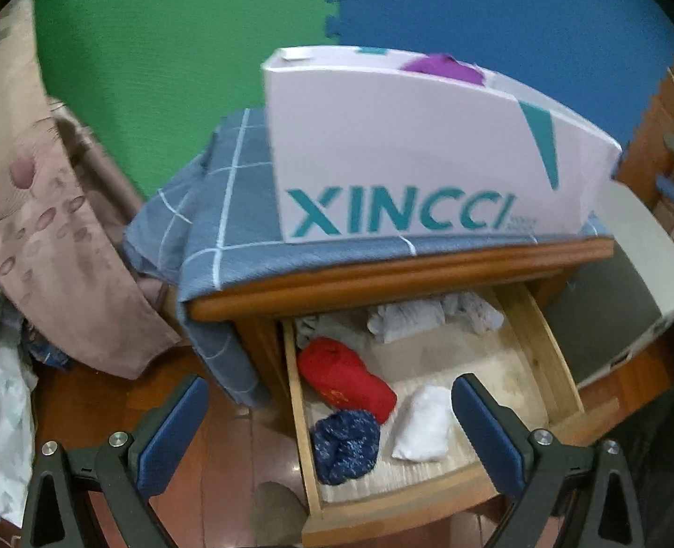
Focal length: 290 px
depth of the blue checked cloth located at (220,217)
Answer: 0.214 m
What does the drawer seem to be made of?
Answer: Wood
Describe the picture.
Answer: A robot gripper is over an open drawer holding several rolled or bundled cloth items, under a cloth-covered tabletop with a white box on it.
Let me know the depth of the red rolled garment located at (347,379).
Answer: 0.286 m
